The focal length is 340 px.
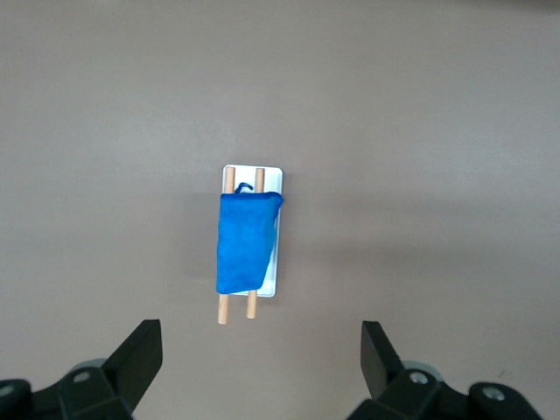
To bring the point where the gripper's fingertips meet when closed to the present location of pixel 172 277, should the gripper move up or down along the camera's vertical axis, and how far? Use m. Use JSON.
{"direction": "down", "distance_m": 0.061}

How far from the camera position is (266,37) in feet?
1.95

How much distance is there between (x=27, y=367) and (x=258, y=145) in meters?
0.65

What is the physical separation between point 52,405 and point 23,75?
72.3cm

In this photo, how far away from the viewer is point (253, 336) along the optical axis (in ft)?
2.15

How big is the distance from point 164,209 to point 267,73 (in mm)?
313

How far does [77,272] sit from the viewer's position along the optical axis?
65.4 centimetres

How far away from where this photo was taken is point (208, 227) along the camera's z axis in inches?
25.05

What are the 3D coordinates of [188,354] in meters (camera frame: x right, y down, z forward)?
(-0.186, 0.278, 0.666)

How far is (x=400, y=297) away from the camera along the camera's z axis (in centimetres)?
63.7

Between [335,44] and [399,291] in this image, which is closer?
[335,44]

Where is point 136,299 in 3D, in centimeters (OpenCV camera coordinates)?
(-28.4, 16.7, 65.7)

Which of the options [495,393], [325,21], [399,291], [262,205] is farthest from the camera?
[399,291]

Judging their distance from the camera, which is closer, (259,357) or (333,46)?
(333,46)

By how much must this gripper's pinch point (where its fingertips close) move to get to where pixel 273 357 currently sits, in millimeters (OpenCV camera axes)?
(-8, 218, 496)

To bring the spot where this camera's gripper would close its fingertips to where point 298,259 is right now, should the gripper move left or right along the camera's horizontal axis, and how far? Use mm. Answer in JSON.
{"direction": "right", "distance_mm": 40}

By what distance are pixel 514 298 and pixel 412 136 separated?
36.2cm

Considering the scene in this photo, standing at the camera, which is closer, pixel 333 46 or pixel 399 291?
pixel 333 46

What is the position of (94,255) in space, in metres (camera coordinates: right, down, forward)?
(-0.364, 0.080, 0.649)

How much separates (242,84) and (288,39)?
0.364ft

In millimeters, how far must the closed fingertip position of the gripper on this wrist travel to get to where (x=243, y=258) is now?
353

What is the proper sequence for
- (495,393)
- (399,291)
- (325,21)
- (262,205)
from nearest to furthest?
(495,393), (262,205), (325,21), (399,291)

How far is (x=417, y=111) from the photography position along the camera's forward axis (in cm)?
59.9

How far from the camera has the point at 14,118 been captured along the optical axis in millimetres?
625

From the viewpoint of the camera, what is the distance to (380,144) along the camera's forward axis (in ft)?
1.99

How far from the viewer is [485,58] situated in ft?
1.92

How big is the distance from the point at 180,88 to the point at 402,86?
15.60 inches
